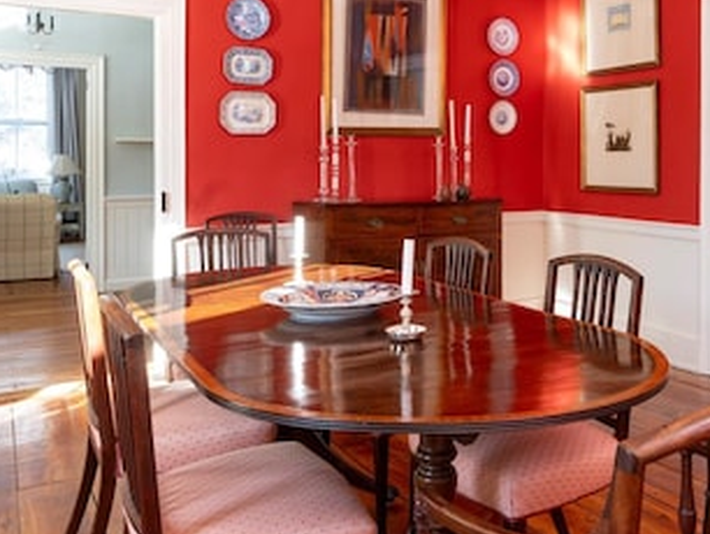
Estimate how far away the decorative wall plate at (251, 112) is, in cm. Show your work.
Edges: (218, 112), (277, 112)
True size ≈ 33.5 cm
Apparent size = 277 - 218 = 59 px
Focal length ≈ 760 px
Depth = focal length × true size / apparent size = 760 × 33.5 / 59 = 431.5 cm
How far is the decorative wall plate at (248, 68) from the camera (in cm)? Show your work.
Edges: (222, 66), (274, 66)
True size ≈ 30.1 cm
Apparent size = 274 - 222 = 52 px
Depth = focal length × true size / apparent size = 760 × 30.1 / 52 = 439.9 cm
